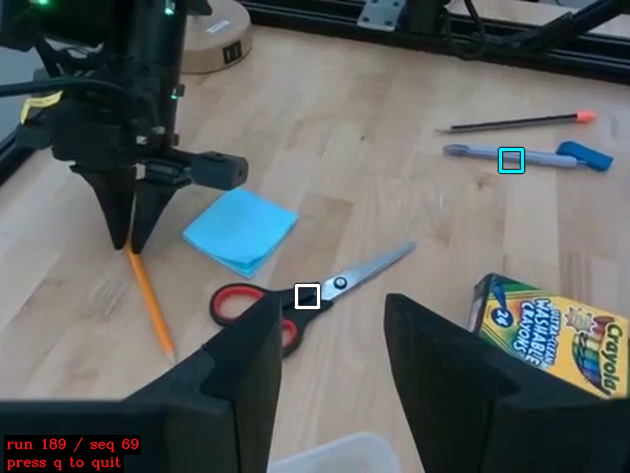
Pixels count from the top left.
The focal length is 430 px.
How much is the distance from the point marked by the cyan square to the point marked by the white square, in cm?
Straight line: 26.5cm.
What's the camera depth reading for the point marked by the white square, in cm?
About 34.4cm.
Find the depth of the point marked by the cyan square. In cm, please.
Somewhere near 44.8cm.
